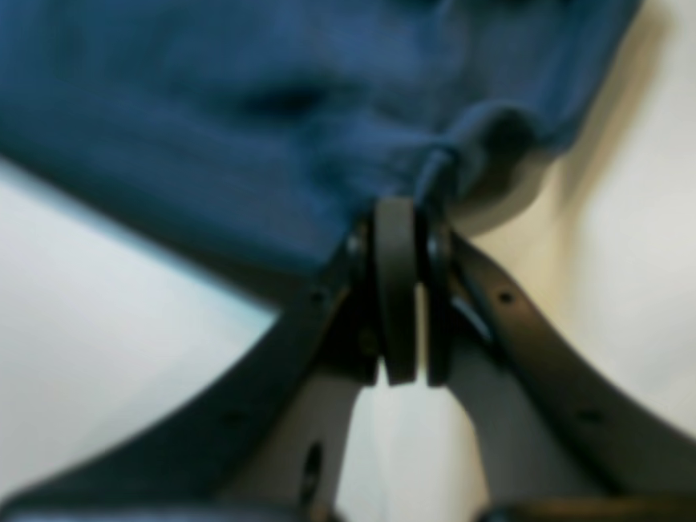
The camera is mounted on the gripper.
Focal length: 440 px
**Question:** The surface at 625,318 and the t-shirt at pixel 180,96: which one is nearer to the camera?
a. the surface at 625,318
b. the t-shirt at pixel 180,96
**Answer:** a

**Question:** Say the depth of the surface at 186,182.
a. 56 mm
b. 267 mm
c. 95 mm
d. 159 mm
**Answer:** d

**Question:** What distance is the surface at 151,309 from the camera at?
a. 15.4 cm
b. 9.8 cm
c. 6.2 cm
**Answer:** a

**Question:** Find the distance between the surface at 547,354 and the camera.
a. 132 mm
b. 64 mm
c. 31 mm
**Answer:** b

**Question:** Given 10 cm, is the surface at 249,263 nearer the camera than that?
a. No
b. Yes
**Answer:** a

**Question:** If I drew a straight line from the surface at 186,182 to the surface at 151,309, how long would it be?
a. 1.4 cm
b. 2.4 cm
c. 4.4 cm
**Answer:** c

